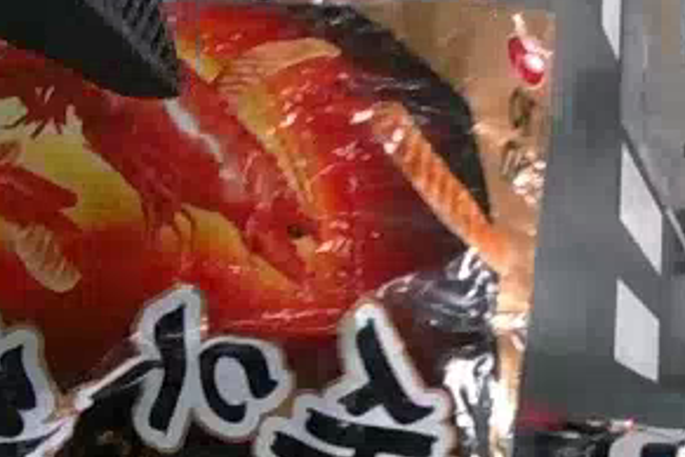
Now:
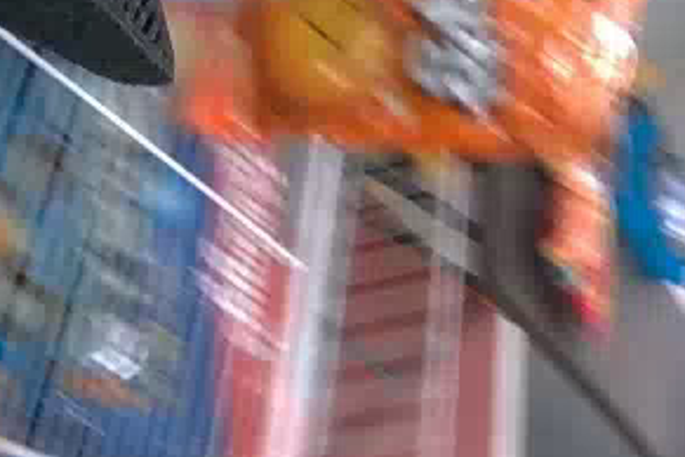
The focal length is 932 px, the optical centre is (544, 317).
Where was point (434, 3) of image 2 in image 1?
out of view
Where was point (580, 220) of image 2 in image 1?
out of view
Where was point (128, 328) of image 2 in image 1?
out of view
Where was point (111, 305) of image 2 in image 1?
out of view
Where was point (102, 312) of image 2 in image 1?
out of view
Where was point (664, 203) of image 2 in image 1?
out of view
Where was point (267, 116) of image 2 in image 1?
out of view
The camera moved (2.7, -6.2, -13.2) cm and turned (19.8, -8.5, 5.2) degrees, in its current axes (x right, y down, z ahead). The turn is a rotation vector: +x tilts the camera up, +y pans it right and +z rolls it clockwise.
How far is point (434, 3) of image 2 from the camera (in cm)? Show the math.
Same point in image 1: out of view, so can't triangulate
Estimated depth ≈ 48.0 cm
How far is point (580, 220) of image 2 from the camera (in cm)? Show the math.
Same point in image 1: out of view, so can't triangulate
Estimated depth ≈ 134.6 cm
